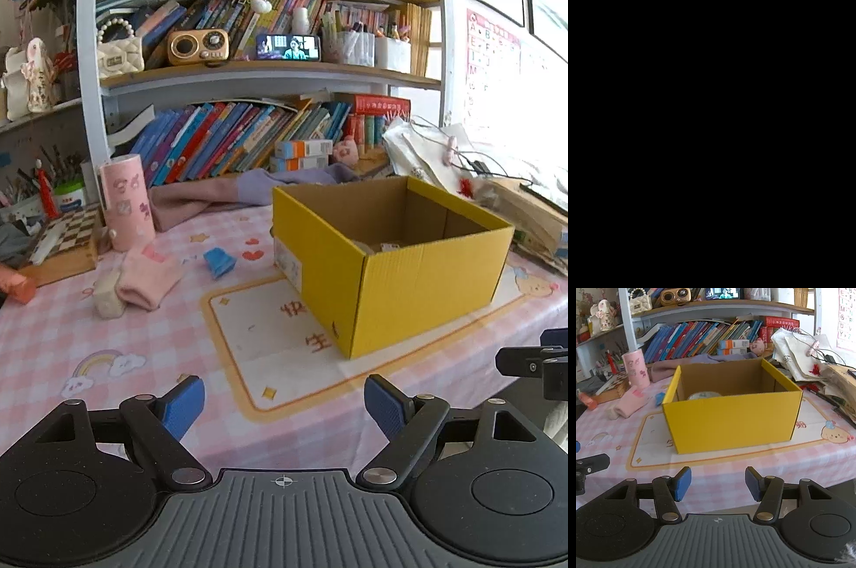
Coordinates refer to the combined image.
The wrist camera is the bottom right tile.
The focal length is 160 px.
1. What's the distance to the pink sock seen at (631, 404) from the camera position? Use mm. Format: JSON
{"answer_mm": 452}
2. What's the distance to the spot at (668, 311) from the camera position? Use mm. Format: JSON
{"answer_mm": 626}
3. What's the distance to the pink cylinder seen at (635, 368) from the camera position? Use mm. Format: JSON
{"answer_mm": 534}
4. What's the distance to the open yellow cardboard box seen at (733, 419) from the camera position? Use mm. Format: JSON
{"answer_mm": 266}
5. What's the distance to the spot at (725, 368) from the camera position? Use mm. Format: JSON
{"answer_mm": 414}
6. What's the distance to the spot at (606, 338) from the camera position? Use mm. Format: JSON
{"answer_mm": 783}
